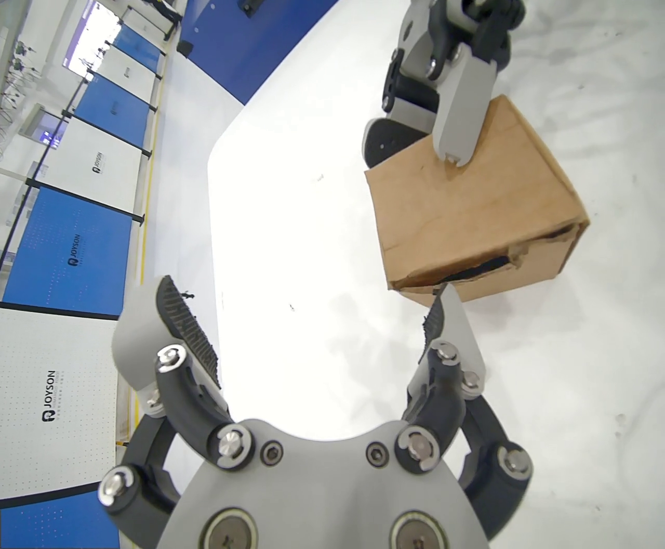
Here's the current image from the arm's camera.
> 0.2 m: is the surface at <385, 167> farther than that from the camera?
no
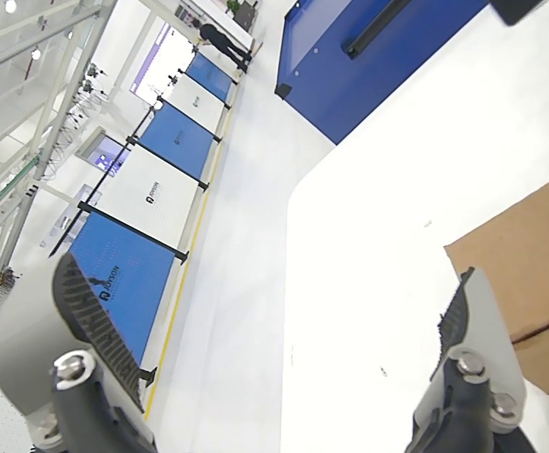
> 2 m: is the surface at <232, 260> farther than that from the camera?
yes
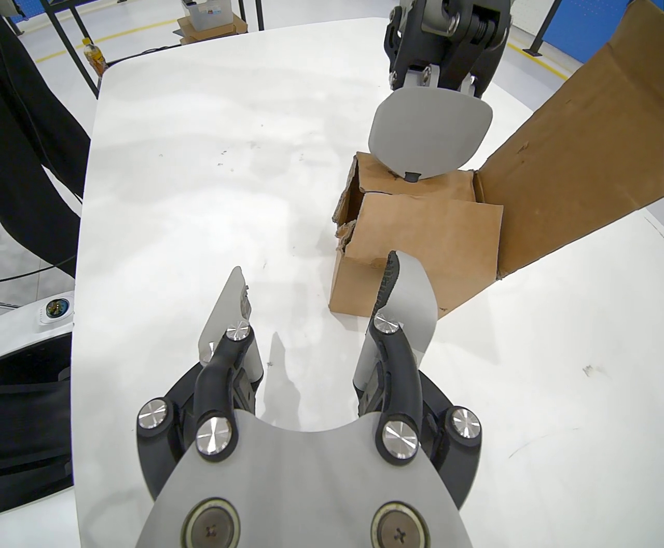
> 0.3 m: is the surface at <436, 202> farther than that from the camera?
no
